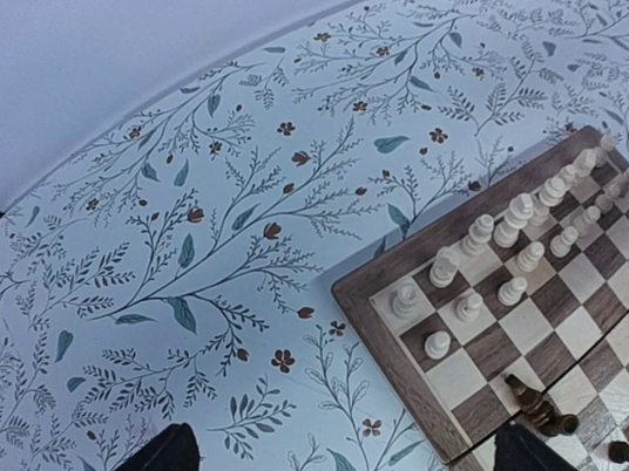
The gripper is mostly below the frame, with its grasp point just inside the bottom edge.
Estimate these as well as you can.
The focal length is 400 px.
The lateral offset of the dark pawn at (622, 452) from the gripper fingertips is 0.183 m right.
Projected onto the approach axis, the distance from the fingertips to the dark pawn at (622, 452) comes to 0.057 m.
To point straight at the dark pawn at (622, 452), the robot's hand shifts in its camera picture down.
